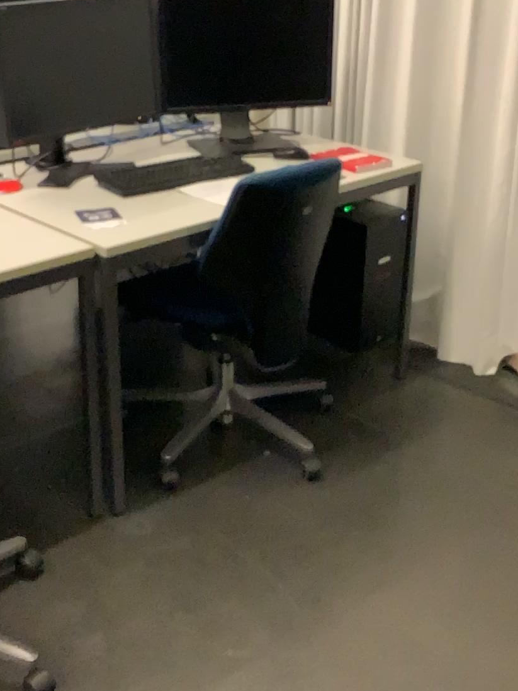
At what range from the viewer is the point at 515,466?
288 cm

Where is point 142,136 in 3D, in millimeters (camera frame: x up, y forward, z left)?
(660, 3152, 368)

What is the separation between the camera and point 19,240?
2.31m

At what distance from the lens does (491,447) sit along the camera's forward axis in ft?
9.77

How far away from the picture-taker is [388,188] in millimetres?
2996

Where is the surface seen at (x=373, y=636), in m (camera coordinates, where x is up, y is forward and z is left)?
(-0.62, 2.23, -0.24)

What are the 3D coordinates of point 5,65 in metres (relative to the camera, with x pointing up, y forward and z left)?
(0.74, 2.60, 0.67)

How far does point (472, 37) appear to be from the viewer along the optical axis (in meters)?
3.04

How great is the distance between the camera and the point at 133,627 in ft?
7.32

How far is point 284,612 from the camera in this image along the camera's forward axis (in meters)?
2.29

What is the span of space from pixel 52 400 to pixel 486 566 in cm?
144

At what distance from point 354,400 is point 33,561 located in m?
1.19

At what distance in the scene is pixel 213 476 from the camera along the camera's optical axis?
2808 mm

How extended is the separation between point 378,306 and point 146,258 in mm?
936

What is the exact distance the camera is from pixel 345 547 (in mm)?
2518
